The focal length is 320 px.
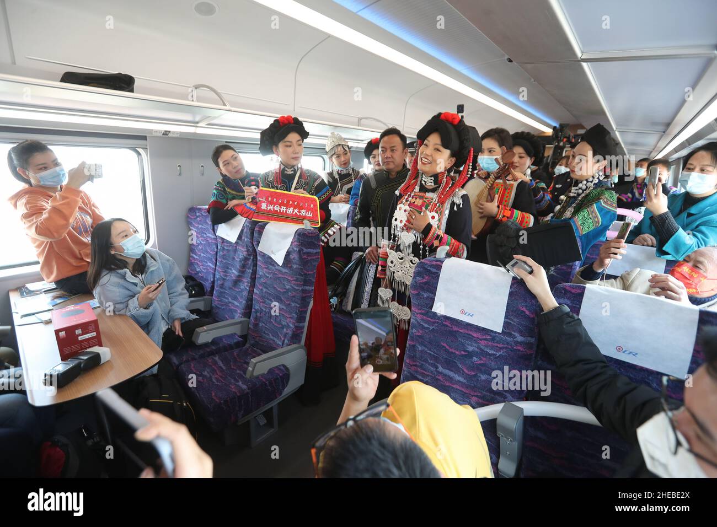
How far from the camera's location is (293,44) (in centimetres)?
353

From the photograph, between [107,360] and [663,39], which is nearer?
[107,360]

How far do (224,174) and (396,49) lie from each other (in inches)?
86.1

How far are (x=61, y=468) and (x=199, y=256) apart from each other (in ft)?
8.73

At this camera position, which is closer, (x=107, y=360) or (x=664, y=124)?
(x=107, y=360)

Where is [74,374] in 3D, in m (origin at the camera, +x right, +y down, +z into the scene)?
(-1.38, 0.54, 1.54)

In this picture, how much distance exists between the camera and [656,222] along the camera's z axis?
6.15 ft

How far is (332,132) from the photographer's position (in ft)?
13.2

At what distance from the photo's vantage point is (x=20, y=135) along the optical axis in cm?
269

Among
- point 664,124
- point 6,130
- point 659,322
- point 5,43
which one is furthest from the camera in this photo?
point 664,124

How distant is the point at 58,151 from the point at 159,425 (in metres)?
3.97

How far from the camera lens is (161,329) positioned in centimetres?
249

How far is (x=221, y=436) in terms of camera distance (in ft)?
7.79

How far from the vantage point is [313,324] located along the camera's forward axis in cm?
260

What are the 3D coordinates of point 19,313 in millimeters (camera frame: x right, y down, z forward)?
(-2556, 381, 2404)

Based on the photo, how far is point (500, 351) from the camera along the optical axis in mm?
1239

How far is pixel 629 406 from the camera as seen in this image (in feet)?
2.36

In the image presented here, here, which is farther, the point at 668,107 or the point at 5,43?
the point at 668,107

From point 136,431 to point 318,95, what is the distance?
4682mm

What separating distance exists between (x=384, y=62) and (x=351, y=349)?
452 cm

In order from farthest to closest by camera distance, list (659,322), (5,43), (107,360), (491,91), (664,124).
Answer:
(664,124)
(491,91)
(5,43)
(107,360)
(659,322)

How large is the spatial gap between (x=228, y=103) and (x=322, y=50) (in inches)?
49.5

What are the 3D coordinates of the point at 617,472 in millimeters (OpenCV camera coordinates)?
(385, 311, 473)
